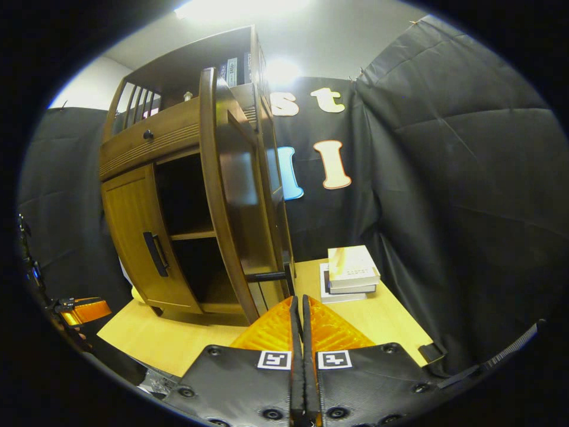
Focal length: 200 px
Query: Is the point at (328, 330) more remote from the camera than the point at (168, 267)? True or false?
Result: False.
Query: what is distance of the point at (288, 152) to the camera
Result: 38.9 inches.
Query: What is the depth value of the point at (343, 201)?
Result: 42.0 inches.
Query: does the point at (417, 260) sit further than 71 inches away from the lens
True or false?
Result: False.
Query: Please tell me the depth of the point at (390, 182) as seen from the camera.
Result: 35.8 inches.
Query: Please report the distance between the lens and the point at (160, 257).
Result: 16.8 inches.
